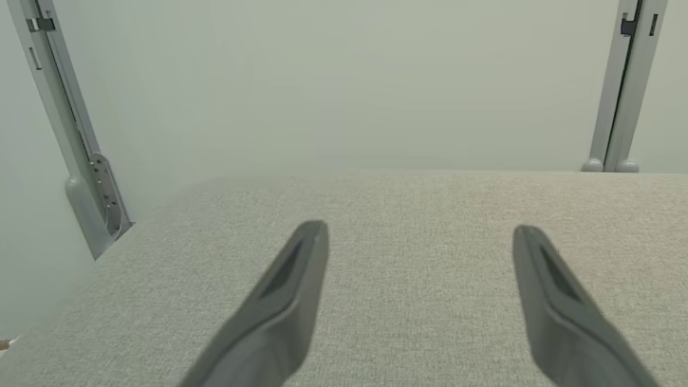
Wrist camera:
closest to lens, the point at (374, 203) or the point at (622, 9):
The point at (374, 203).
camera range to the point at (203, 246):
422mm.
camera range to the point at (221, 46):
852mm.
